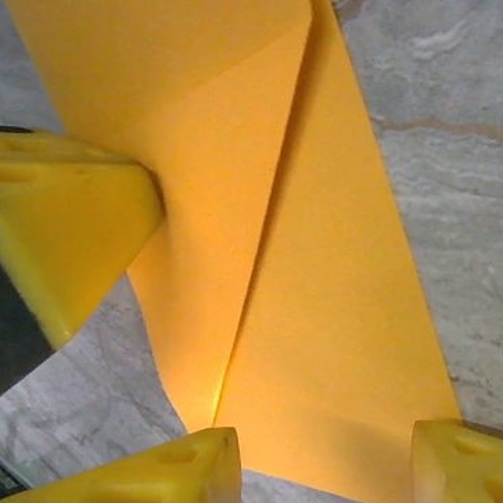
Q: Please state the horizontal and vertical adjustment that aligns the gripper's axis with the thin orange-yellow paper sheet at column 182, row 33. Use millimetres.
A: 28 millimetres to the left / 64 millimetres up
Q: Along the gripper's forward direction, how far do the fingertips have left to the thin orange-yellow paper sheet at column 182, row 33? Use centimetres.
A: 4.4 centimetres
